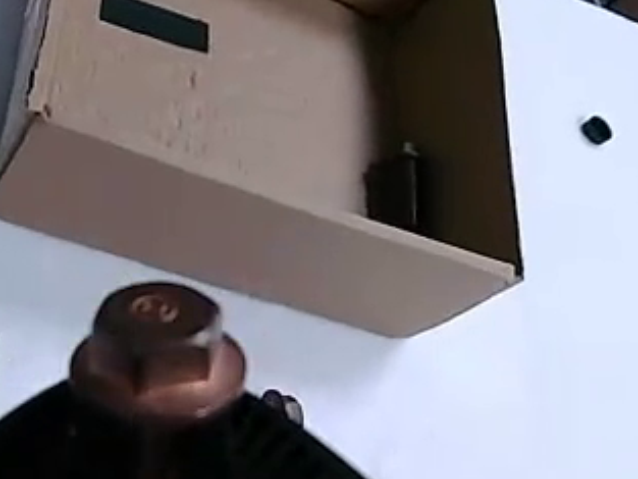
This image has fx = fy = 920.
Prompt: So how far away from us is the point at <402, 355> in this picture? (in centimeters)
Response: Close to 39 centimeters.

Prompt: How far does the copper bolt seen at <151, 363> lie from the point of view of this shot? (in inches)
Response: Somewhere near 4 inches.

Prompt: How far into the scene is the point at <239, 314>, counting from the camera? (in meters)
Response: It's 0.35 meters away.

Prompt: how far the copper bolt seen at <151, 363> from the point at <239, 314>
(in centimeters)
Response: My estimate is 24 centimeters.

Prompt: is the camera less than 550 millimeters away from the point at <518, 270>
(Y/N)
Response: Y

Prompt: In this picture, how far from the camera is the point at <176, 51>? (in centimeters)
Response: Somewhere near 40 centimeters.

